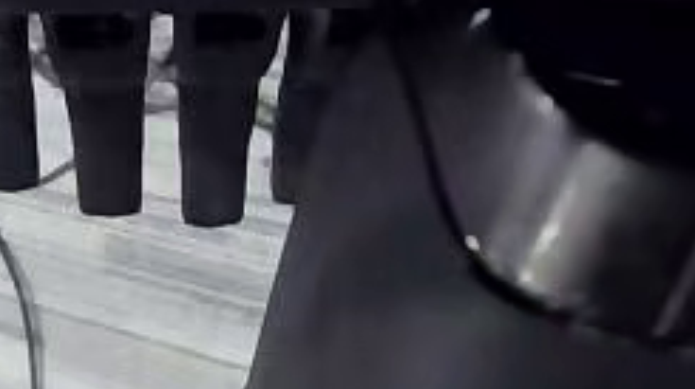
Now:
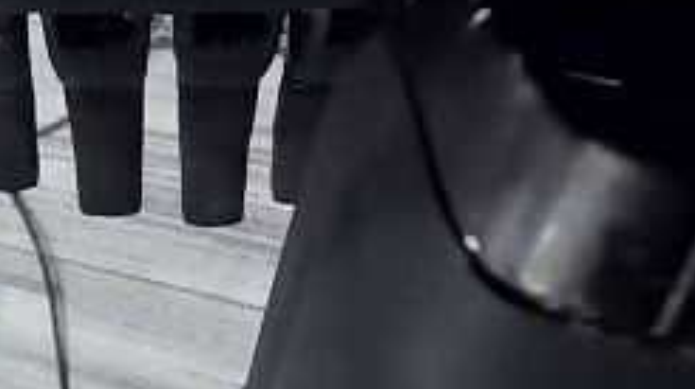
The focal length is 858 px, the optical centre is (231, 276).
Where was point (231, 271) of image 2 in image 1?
[205, 327]
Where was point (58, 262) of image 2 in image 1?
[39, 310]
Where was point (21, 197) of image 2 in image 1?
[8, 246]
